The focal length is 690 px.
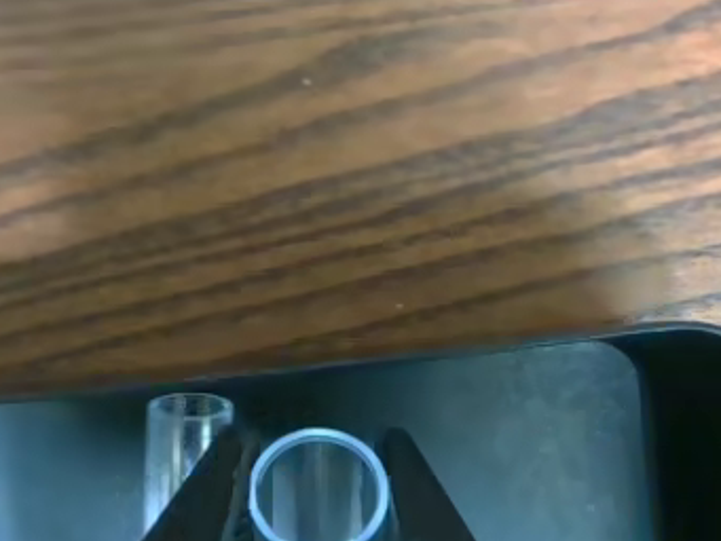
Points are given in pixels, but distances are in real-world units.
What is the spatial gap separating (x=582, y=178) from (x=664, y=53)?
3.1 cm

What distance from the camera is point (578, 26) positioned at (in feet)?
0.474

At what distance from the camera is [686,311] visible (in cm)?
14.6

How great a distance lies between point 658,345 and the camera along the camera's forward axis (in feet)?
0.441

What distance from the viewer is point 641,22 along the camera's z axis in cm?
14.4

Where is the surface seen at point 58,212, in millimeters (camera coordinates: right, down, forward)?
(-65, -13, 144)

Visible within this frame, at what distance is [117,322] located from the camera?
0.146 metres

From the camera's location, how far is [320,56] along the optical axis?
144mm

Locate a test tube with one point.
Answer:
(320, 438)

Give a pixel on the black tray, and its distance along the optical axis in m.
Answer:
(711, 419), 0.131 m

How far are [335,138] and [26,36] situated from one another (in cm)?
7.2

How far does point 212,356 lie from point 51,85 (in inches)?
2.69

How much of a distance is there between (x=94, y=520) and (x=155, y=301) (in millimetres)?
51

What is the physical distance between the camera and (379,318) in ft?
0.476

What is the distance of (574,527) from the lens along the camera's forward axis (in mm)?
151

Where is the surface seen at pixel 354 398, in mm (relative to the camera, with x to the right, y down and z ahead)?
(-2, 27, 148)
